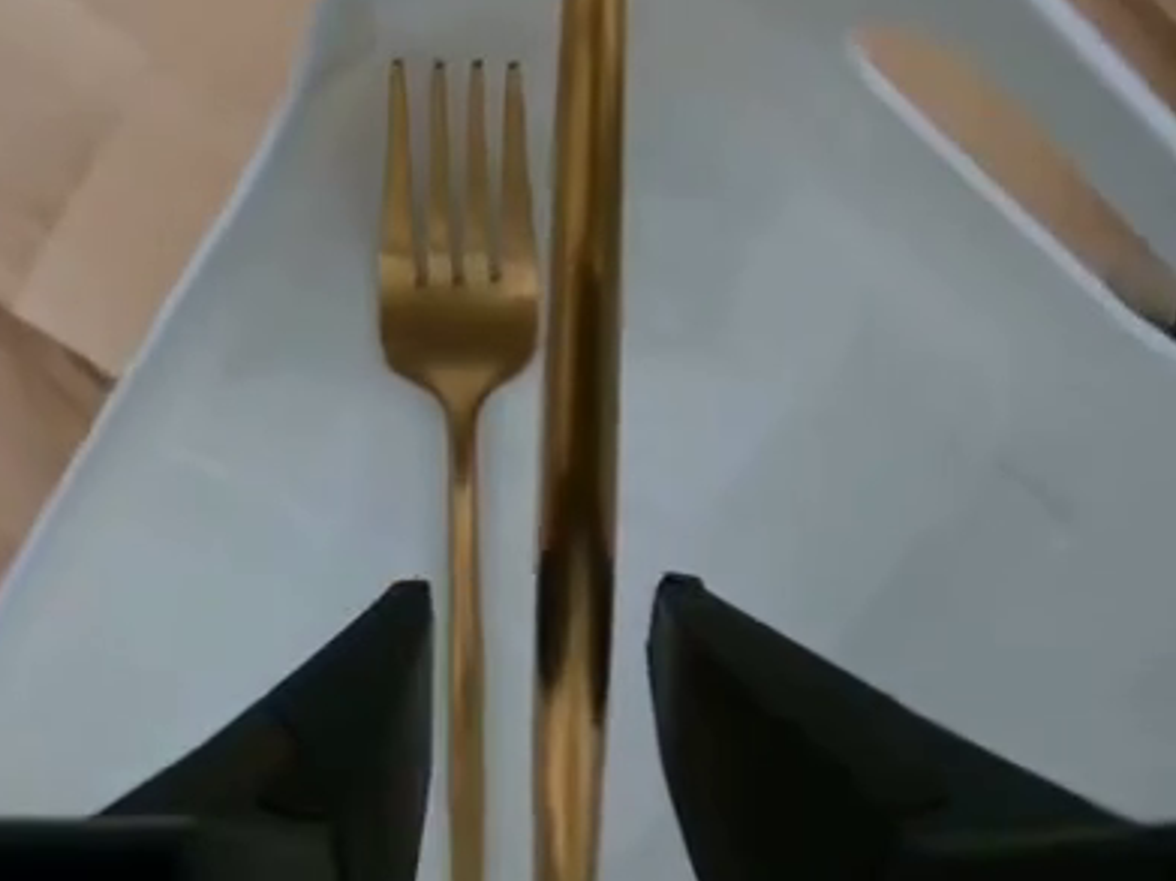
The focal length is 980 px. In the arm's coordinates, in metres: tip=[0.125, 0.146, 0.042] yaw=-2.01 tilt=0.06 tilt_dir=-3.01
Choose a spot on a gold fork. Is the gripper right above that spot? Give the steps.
Gold fork: pixel (452, 323)
Where the gripper would land: (515, 428)
Gap right in the picture ≈ -0.011 m
Gap up in the picture ≈ 0.020 m
Picture right, in the arm's axes = (cos(yaw), sin(yaw)) = (cos(-2.01), sin(-2.01)) = (-0.425, -0.905)
Picture up, in the arm's axes = (-sin(yaw), cos(yaw)) = (0.905, -0.425)
Move = gap right · picture right + gap up · picture up = -0.011 · (-0.425, -0.905) + 0.020 · (0.905, -0.425) = (0.023, 0.001) m
Goal = tip + move = (0.125, 0.146) + (0.023, 0.001) = (0.148, 0.147) m
Length of the move = √(0.023² + 0.001²) = 0.023 m
Lined up (within 0.02 m)? 0.023 ≥ 0.02, so no
